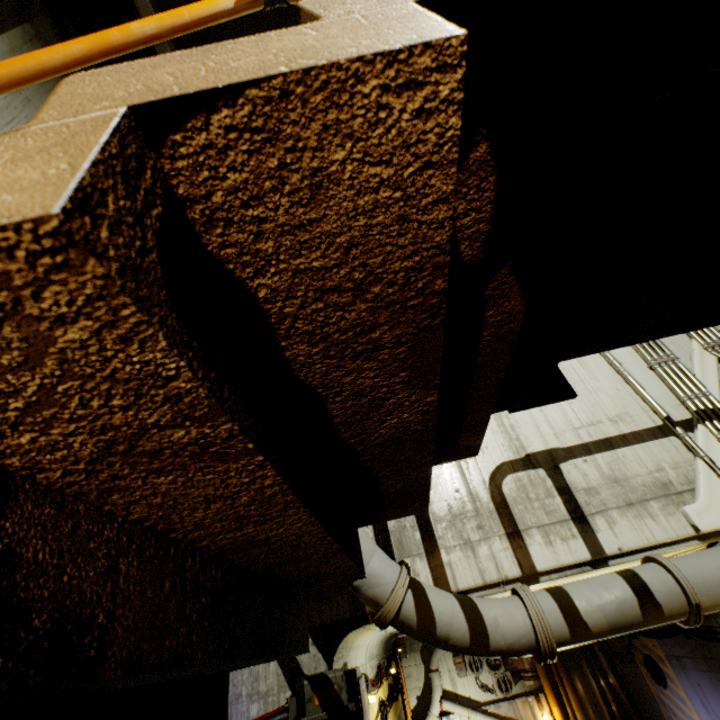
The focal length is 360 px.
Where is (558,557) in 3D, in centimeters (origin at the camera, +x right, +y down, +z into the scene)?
(237, 235, 429)

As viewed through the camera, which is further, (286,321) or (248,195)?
(286,321)

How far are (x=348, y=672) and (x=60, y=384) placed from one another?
573cm

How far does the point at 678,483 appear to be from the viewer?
15.1 feet

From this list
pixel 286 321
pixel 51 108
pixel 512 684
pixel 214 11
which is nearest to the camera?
pixel 51 108

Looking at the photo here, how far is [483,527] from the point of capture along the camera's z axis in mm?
4594

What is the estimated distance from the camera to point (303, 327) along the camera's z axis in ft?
2.40

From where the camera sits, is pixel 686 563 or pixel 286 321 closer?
pixel 286 321

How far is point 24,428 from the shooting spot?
0.44 meters

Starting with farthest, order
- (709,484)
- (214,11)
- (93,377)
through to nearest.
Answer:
(709,484) > (214,11) > (93,377)

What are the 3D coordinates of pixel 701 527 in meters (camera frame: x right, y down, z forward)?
(4.00, 1.96, 4.21)

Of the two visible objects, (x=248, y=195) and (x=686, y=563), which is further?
(x=686, y=563)

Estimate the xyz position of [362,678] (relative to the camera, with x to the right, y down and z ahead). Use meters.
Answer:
(0.04, 4.22, 4.76)

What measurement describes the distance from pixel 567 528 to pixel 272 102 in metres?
5.40

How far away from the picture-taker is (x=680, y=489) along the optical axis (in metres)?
4.57

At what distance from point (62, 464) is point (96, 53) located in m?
1.68

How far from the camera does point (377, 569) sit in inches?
145

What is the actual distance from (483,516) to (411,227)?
489cm

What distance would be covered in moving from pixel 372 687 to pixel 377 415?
24.8 feet

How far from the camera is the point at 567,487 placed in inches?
187

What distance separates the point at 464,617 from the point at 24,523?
4104 mm

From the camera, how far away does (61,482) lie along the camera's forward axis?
55cm

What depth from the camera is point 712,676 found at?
920cm
